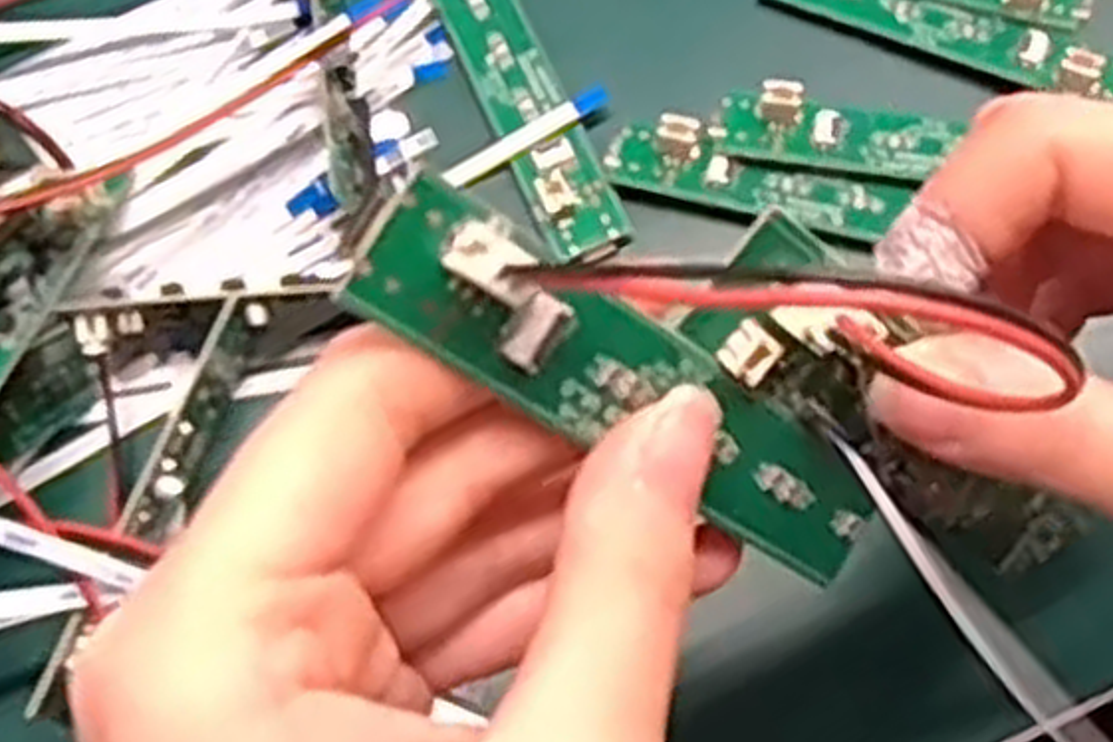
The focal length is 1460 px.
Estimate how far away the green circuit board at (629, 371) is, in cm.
17.8
